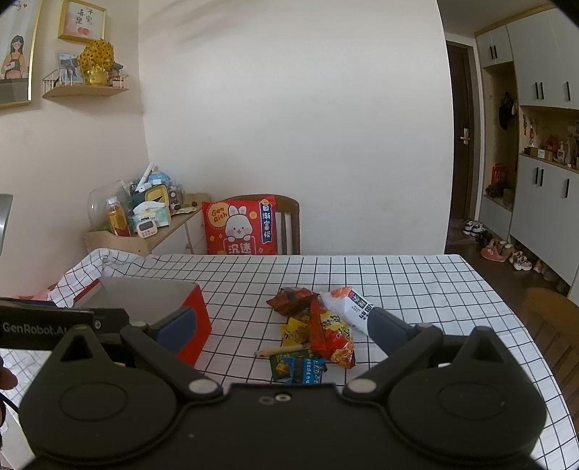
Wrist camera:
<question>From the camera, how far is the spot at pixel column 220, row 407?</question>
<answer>4.9 centimeters.</answer>
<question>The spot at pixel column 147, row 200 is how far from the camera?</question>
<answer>106.4 centimeters.</answer>
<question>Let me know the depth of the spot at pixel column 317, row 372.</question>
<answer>35.5 centimeters.</answer>
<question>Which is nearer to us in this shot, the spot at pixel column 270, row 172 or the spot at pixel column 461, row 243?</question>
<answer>The spot at pixel column 270, row 172.</answer>
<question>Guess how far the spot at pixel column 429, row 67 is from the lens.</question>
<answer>93.9 centimeters.</answer>
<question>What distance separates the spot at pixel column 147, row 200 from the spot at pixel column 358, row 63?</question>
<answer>114.6 centimeters.</answer>
